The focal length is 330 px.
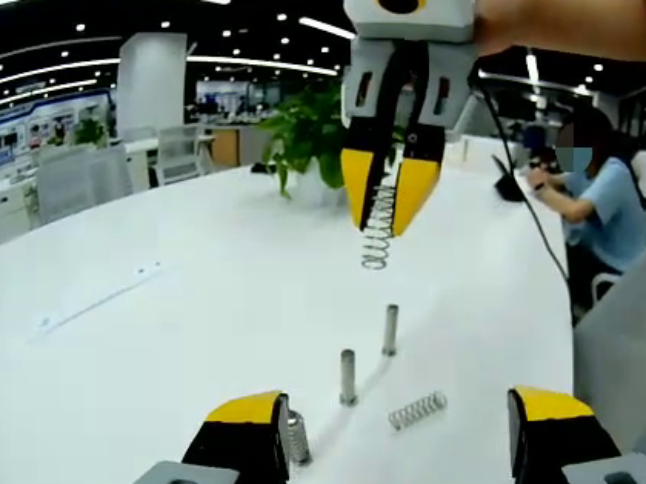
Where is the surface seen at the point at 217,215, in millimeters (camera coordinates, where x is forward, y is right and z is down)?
(743, -252, -60)

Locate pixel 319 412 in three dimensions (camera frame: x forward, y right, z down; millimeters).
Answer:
(257, -9, 148)

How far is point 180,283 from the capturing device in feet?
1.52

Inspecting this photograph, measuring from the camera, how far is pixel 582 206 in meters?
0.72

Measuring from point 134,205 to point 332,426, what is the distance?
0.88m

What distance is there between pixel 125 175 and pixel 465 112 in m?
1.45

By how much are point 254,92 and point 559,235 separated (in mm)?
6327

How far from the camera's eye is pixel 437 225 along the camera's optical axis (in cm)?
68.1

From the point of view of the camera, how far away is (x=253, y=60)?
568.7cm

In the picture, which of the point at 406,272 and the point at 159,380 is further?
the point at 406,272

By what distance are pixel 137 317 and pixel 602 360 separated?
572mm

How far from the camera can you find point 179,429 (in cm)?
23.1

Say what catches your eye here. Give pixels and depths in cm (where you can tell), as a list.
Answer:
- desk [526, 243]: 58.7 cm
- pins [346, 375]: 24.8 cm
- held spring [380, 229]

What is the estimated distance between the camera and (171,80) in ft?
15.90

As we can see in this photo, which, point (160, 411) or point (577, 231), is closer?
point (160, 411)

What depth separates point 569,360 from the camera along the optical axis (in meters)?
0.27

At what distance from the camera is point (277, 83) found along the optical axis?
5.81 metres
